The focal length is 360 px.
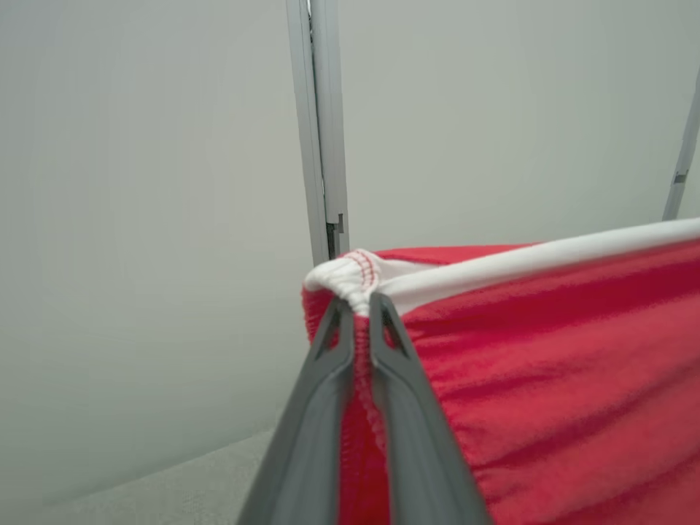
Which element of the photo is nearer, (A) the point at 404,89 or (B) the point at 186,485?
(B) the point at 186,485

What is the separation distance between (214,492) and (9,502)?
1.736ft

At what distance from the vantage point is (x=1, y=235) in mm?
449

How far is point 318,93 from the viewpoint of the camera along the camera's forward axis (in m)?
0.553

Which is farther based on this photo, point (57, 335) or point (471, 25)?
point (471, 25)

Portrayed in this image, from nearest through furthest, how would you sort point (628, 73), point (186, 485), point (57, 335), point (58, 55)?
1. point (186, 485)
2. point (58, 55)
3. point (57, 335)
4. point (628, 73)

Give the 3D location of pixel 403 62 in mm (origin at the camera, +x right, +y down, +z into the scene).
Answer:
(86, -319, 575)

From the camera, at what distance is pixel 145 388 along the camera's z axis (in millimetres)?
578

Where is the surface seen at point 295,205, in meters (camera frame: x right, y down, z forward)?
(-0.086, -0.091, 0.585)

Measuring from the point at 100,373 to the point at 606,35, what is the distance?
1.128 m

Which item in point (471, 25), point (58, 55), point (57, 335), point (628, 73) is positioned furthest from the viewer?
point (628, 73)

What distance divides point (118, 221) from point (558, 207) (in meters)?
0.870

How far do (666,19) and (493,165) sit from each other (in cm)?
56.7

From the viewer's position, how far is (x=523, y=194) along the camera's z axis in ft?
2.496

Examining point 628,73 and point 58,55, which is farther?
point 628,73

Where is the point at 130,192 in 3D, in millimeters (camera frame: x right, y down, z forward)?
(-293, -93, 491)

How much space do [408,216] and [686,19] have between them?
0.858m

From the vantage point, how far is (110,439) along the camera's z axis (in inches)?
22.83

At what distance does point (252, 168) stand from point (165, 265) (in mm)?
192

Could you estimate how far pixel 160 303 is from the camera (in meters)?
0.549

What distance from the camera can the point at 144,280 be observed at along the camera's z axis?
0.530 meters

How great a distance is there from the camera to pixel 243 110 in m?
0.515

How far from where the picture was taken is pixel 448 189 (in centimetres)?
68.4
